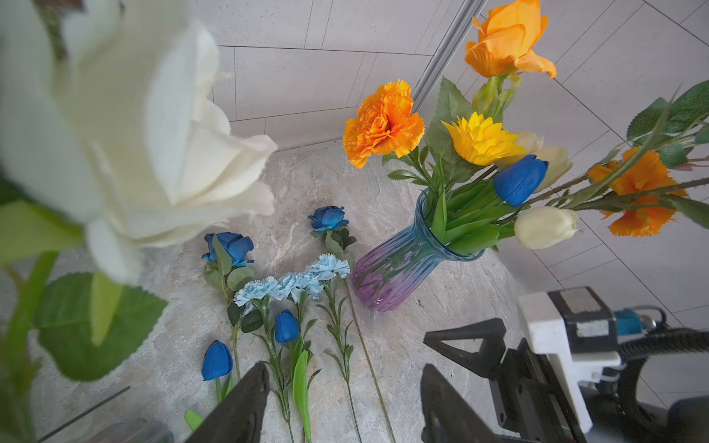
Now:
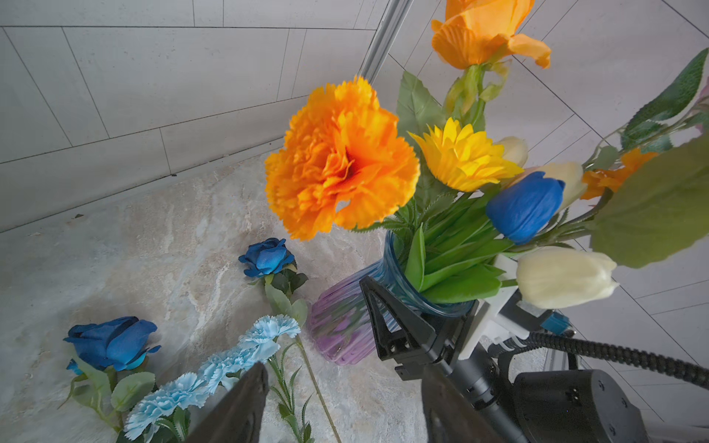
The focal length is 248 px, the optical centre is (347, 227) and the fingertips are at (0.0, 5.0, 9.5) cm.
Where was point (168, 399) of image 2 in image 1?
[263, 285]
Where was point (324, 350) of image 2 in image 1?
[363, 300]
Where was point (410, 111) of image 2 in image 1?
[447, 106]
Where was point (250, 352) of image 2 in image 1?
[314, 274]
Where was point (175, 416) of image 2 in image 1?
[264, 301]
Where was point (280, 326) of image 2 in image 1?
[337, 262]
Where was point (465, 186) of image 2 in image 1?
[477, 161]
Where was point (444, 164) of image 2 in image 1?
[464, 144]
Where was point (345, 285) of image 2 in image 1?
[383, 247]
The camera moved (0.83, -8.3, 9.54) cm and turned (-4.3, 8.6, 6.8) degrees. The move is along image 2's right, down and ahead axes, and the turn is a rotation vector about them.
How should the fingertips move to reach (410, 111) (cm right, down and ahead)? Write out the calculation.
Same point in image 1: (447, 106)
Lens distortion: small, but non-square pixels can throw off triangulation
Depth by eye ≈ 16.9 cm
Right of the camera ≈ 4.3 cm
Down from the camera ≈ -7.4 cm
Offset = (right, down, depth) - fingertips = (4.3, -7.4, 16.9) - (0.0, 5.0, 9.5) = (4.3, -12.4, 7.4) cm
Would closing now pinch that exact spot? no
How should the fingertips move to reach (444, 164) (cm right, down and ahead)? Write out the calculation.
Same point in image 1: (464, 144)
Lens distortion: small, but non-square pixels can throw off triangulation
Depth by eye ≈ 15.3 cm
Right of the camera ≈ 6.0 cm
Down from the camera ≈ -3.7 cm
Offset = (right, down, depth) - fingertips = (6.0, -3.7, 15.3) - (0.0, 5.0, 9.5) = (6.0, -8.7, 5.8) cm
Would closing now pinch that exact spot? no
